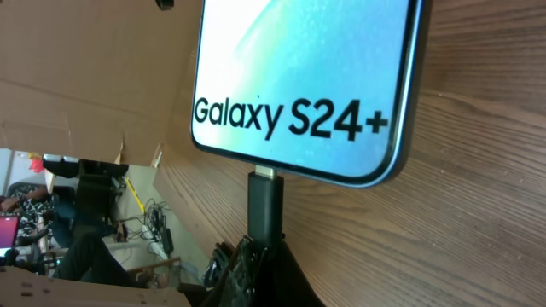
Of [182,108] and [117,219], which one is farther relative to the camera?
[117,219]

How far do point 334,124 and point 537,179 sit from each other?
29.4cm

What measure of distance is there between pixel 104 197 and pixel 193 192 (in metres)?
3.231

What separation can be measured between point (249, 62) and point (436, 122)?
0.304 meters

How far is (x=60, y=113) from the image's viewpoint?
663 mm

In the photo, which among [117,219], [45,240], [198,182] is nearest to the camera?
[198,182]

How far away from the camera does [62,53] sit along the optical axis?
624mm

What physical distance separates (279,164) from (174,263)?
7.993 feet

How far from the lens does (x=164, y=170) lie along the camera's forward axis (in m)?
0.804

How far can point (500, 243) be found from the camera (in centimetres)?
26.0

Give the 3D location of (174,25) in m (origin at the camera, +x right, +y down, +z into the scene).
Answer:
(-0.259, -0.343, 0.742)

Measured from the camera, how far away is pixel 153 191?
271.6 centimetres

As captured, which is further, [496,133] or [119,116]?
[119,116]

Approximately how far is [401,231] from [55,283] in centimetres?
35.6

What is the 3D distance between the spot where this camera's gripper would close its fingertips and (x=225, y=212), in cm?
49.3

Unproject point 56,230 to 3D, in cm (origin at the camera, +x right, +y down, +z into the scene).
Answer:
(-226.9, 83.4, 290.6)

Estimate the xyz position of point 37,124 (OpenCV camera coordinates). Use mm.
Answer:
(-547, -64, 644)

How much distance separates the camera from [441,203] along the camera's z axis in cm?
29.9

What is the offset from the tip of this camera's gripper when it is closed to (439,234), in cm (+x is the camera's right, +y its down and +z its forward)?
(18.3, 5.5, 20.1)

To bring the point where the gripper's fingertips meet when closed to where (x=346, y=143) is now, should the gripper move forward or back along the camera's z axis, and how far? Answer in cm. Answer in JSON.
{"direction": "back", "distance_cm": 3.3}

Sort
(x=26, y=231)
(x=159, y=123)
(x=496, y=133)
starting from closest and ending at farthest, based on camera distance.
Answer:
(x=496, y=133) → (x=159, y=123) → (x=26, y=231)

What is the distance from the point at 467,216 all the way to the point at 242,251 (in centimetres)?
29.2

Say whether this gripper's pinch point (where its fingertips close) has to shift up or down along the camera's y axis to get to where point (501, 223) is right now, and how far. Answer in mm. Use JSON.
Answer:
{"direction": "down", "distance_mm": 33}

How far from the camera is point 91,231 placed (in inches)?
121.56

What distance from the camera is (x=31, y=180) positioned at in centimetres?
319.3

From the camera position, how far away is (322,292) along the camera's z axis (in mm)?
388

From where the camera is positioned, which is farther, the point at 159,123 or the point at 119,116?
the point at 159,123
